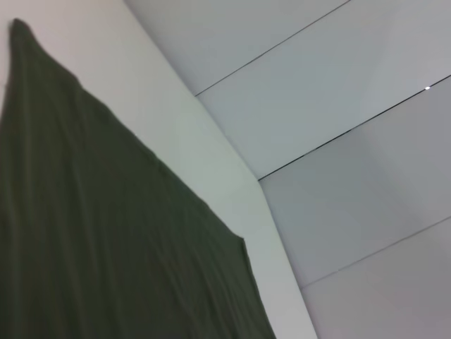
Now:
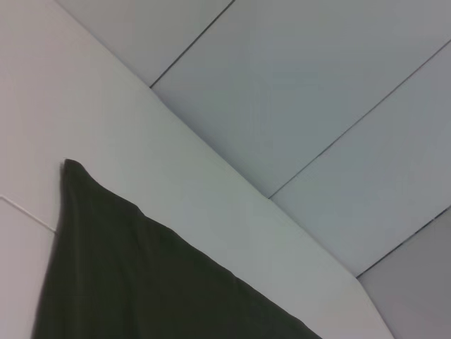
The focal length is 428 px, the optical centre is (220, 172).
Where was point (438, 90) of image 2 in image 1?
[365, 24]
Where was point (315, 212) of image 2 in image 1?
[234, 117]
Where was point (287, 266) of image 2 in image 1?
[201, 158]
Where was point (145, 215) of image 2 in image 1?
[82, 88]
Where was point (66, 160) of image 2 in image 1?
[15, 20]
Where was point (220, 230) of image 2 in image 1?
[148, 116]
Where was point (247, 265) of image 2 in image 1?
[168, 150]
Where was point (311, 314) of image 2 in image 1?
[215, 199]
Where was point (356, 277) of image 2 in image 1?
[258, 179]
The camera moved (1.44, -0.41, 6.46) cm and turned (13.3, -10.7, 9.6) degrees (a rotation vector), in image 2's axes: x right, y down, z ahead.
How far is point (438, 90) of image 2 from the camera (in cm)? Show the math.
Match in image 1: (365, 24)
Lens distortion: small
With the camera's turn undone = (365, 24) rotated by (-13.3, 10.7, -9.6) degrees = (429, 93)
Parallax in x = 429 - 438 = -9 px, too small to triangulate
Estimated depth ~ 93.8 cm
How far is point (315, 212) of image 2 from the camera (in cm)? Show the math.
Match in image 1: (234, 117)
Lens distortion: small
With the camera's turn undone = (234, 117) rotated by (-13.3, 10.7, -9.6) degrees = (314, 208)
Parallax in y = 208 - 212 = -4 px, too small to triangulate
Estimated depth ~ 104.1 cm
